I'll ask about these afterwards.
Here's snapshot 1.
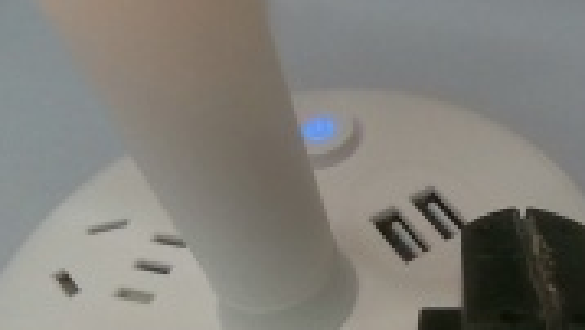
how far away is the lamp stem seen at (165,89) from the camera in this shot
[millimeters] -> I'd estimate 84 millimetres.
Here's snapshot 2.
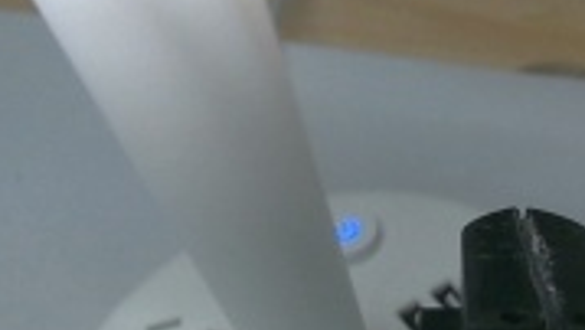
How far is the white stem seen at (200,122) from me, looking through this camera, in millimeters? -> 88 millimetres.
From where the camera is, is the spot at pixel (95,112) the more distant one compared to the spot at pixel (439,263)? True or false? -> true
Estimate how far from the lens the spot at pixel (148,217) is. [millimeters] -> 241 millimetres.
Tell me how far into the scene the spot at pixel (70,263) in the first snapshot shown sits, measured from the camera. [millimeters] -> Approximately 144 millimetres.
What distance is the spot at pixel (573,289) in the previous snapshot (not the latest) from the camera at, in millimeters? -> About 80 millimetres.
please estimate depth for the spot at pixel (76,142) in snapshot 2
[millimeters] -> 284 millimetres, roughly.
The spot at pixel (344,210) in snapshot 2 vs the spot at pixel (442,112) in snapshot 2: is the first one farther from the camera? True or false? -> false
